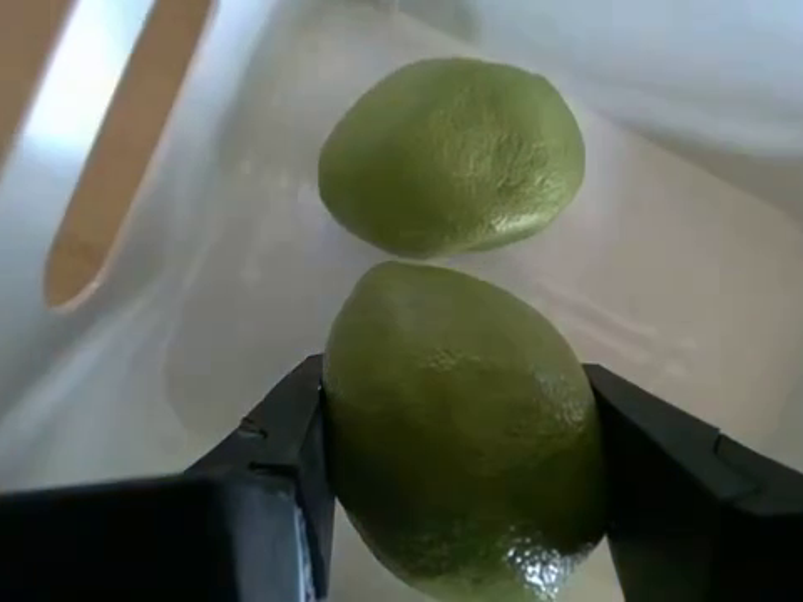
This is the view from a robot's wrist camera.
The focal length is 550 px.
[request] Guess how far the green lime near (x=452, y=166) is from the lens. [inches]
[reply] 4.2 in
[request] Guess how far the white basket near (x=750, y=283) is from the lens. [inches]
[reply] 6.2 in
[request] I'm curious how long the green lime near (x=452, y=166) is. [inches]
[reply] 2.3 in
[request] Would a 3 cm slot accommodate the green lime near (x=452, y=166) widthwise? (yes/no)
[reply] No
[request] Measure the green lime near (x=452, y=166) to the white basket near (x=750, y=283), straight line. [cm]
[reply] 10.6 cm
